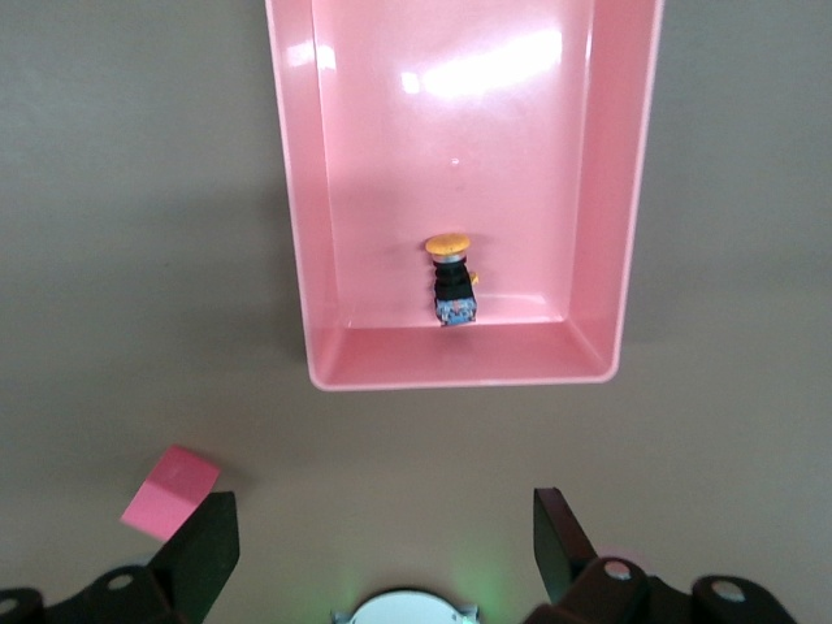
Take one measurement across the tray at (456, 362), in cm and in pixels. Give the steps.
True size ≈ 24.4 cm
Edge pixels: (289, 195), (638, 195)
Size in pixels = 638 − 289 = 349 px
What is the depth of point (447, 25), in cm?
39.3
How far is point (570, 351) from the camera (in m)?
0.44
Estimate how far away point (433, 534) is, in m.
0.58
